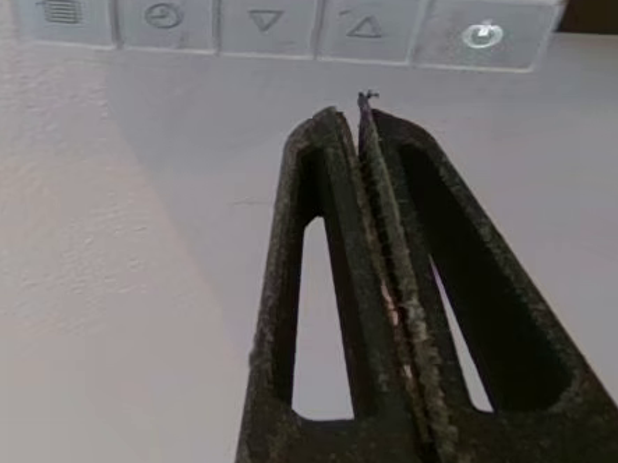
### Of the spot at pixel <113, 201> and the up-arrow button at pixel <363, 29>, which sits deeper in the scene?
That's the spot at pixel <113, 201>.

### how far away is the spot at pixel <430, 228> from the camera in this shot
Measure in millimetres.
Close to 116 mm.

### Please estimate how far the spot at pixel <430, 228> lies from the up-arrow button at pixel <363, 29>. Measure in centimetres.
About 4.1 cm apart.

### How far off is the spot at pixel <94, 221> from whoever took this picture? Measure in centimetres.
That's 21.5 cm.

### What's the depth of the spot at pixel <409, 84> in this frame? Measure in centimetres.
17.8 cm.

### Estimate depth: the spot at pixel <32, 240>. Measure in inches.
Maybe 8.7 in.

